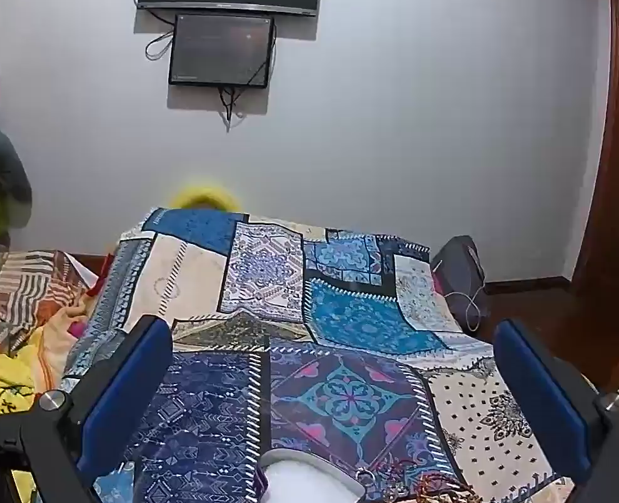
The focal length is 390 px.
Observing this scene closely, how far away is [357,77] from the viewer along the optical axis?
148.5cm

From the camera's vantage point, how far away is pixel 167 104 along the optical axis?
1417 millimetres

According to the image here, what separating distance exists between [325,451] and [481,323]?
1397 millimetres

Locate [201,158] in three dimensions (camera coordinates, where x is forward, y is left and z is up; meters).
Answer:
(1.524, 0.452, 0.378)

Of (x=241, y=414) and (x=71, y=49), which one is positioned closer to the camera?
(x=241, y=414)

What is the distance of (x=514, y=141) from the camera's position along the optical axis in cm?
169.2

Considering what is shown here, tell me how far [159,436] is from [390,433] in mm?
250

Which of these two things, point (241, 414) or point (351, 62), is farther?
point (351, 62)

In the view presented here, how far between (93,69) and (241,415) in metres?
1.54

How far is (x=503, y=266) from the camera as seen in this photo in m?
1.98

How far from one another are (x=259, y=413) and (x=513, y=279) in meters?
2.04

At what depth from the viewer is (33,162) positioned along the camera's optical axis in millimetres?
1388

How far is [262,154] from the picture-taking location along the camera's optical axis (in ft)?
5.10

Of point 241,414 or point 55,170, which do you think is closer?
point 241,414

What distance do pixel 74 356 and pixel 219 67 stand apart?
47.22 inches

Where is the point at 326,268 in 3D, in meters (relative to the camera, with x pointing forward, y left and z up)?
(0.887, -0.038, -0.038)

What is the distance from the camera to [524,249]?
1.96 meters

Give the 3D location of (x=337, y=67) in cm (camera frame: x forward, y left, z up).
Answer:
(145.8, -11.2, 75.8)

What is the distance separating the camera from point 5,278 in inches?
34.13

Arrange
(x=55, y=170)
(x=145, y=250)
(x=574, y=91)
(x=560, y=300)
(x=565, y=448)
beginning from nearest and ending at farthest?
(x=565, y=448)
(x=145, y=250)
(x=55, y=170)
(x=574, y=91)
(x=560, y=300)

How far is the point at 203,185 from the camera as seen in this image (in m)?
1.57

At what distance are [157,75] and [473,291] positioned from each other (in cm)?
163.8

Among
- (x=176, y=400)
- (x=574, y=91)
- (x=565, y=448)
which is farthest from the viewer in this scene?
(x=574, y=91)
